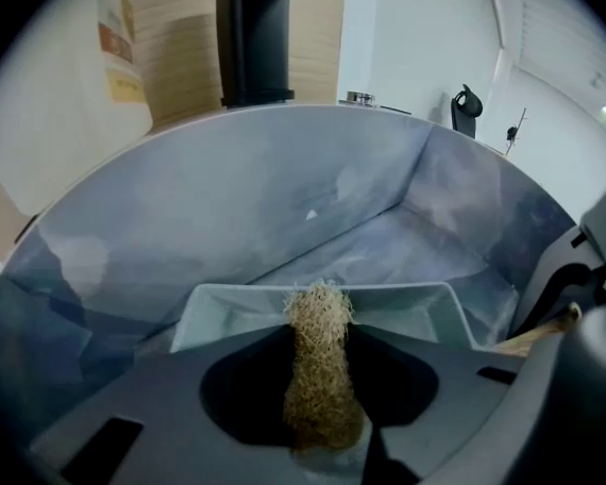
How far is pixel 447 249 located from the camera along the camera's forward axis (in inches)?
6.55

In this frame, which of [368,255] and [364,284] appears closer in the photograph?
[364,284]

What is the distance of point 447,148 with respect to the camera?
14.4 centimetres

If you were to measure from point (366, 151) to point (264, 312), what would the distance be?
0.160m

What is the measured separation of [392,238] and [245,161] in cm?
18.3

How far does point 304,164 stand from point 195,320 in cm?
13.1

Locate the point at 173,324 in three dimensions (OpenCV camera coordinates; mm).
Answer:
(-121, 74, 117)

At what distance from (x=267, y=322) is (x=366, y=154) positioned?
0.545ft

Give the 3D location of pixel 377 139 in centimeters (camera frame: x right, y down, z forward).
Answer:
(6.3, -9.0, 11.7)

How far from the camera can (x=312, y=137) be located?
0.088 m

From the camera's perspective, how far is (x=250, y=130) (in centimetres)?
6.8

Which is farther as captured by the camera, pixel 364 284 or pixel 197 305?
pixel 364 284

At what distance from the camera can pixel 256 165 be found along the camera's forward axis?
8.2 centimetres

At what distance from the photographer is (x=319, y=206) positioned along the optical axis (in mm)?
134

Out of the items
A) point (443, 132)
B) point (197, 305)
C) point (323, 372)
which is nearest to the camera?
point (323, 372)

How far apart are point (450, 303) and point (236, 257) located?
0.553 ft

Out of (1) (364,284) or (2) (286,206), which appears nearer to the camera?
(2) (286,206)

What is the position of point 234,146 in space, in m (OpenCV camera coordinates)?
(-0.034, -0.047, 0.069)

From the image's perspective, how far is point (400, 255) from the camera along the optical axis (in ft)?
0.544

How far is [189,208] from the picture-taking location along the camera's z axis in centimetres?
7.5

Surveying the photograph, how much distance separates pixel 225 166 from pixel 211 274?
0.261 ft

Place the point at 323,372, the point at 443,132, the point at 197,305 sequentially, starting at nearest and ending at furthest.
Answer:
1. the point at 323,372
2. the point at 197,305
3. the point at 443,132

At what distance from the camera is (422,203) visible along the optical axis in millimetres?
207
